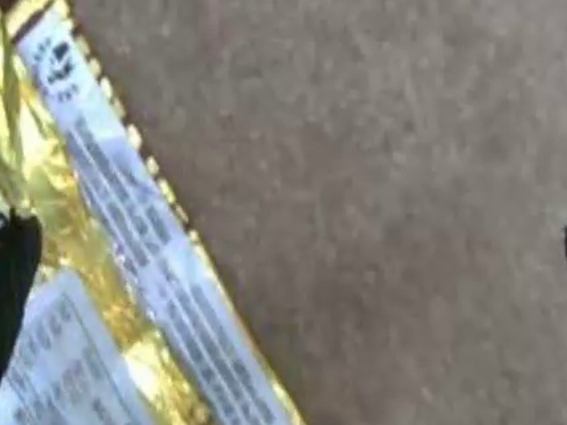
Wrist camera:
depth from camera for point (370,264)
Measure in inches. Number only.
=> 7.2
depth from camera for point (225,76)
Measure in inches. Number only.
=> 7.2
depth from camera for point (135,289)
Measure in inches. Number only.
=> 6.6
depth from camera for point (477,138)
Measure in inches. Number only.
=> 7.6
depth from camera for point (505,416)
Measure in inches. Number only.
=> 7.3
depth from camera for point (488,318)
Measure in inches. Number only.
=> 7.4
